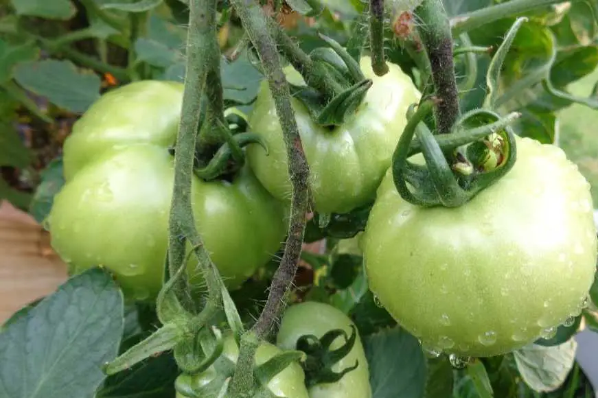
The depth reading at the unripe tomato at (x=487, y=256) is 25 cm.
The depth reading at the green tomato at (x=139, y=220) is 30 cm.
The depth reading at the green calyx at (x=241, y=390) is 27 cm.
